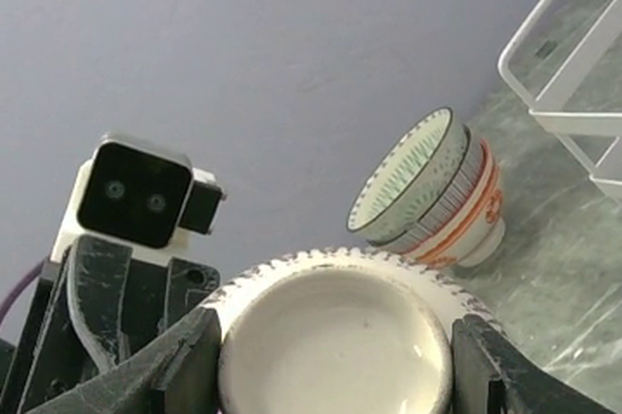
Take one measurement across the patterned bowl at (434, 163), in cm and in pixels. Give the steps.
Actual size ≈ 10.5 cm
Opposite edges: (361, 235), (460, 121)
Size in pixels = √((460 − 361)² + (235 − 121)²) = 151 px
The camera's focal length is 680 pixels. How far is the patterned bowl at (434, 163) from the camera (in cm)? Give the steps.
Distance = focal length × actual size / size in pixels = 680 × 10.5 / 151 = 47.3 cm
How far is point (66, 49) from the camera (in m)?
0.635
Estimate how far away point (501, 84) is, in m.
0.718
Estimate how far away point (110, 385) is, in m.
0.099
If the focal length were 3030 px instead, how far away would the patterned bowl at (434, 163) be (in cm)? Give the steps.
Distance = focal length × actual size / size in pixels = 3030 × 10.5 / 151 = 210.7 cm
